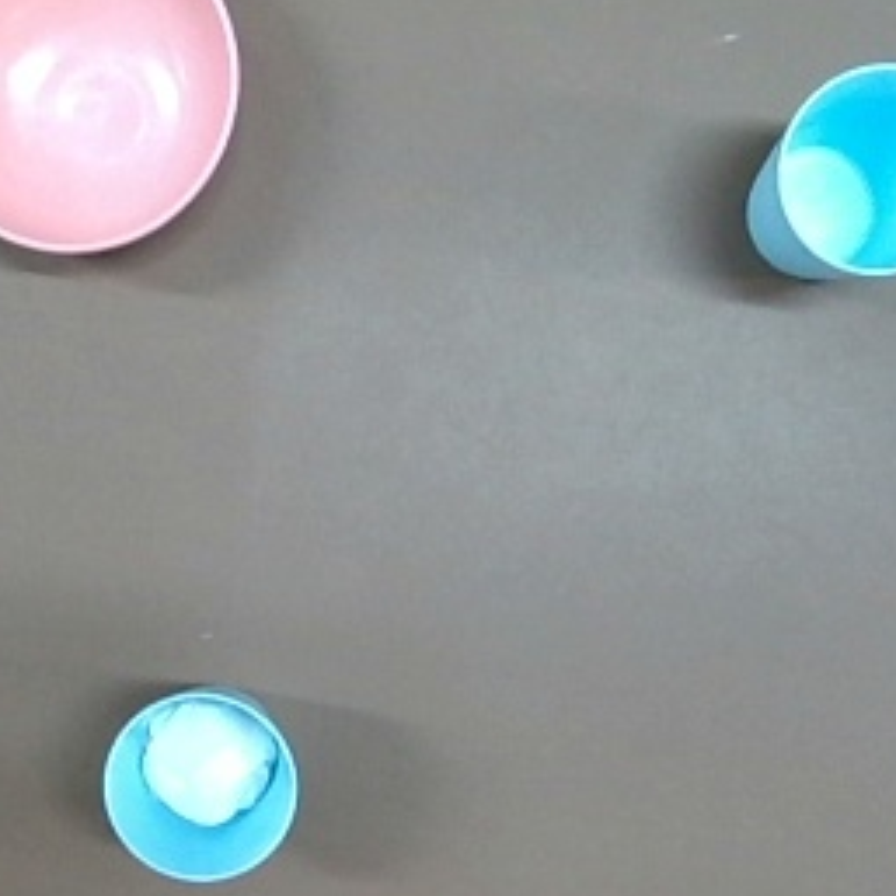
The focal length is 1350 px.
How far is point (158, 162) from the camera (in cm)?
56.7
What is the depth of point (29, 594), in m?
0.61
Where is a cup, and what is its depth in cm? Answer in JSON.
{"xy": [876, 169], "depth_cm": 55.8}
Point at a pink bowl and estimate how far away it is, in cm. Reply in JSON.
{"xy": [71, 54], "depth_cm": 56.5}
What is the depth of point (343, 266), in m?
0.58
